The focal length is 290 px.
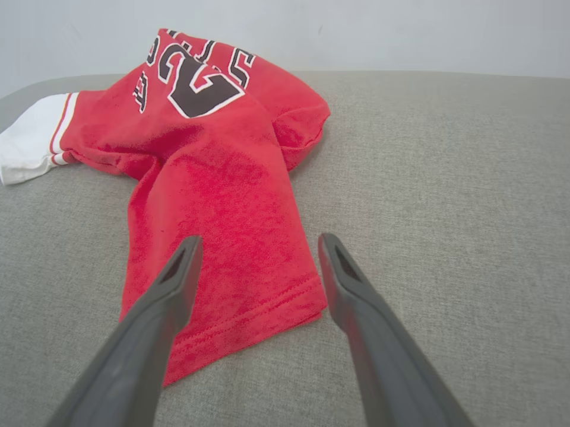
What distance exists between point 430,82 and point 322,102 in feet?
0.576

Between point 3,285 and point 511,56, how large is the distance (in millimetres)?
755

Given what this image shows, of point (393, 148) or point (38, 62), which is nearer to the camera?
point (393, 148)

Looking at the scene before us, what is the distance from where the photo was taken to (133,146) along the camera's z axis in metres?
0.218

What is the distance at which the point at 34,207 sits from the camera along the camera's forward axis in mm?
230

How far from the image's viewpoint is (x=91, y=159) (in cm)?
23.7

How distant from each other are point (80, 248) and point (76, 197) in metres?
0.057

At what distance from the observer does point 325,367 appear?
0.478 feet

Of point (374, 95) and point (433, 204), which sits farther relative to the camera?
point (374, 95)

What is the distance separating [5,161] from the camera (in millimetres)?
250

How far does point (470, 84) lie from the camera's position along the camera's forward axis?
0.321 meters

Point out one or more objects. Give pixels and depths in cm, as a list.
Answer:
- hem (247, 314): 15.7 cm

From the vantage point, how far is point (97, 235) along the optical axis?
20.7 cm

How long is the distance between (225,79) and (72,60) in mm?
763

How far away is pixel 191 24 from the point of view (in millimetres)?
576

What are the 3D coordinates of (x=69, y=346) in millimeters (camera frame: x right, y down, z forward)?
(-128, 79, 161)

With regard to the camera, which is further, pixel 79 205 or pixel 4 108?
pixel 4 108

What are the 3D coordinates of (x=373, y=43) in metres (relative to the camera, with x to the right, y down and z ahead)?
(0.165, -0.318, 0.541)
